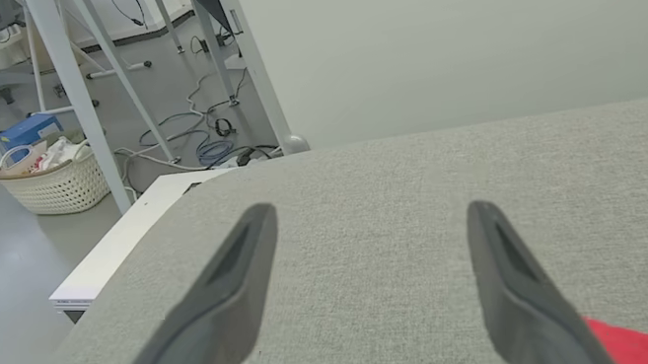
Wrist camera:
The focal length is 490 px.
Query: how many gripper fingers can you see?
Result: there are two gripper fingers.
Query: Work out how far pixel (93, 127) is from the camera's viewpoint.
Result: approx. 1127 mm
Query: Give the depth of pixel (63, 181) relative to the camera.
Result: approx. 1356 mm
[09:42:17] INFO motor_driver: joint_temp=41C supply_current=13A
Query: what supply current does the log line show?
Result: the log line shows a supply current of 13 A.
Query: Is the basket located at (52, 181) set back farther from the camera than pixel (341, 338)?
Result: yes
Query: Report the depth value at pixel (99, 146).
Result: approx. 1151 mm
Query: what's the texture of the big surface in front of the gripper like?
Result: it has a fine, speckled, fabric-like texture.
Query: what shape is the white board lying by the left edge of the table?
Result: long, flat and rectangular
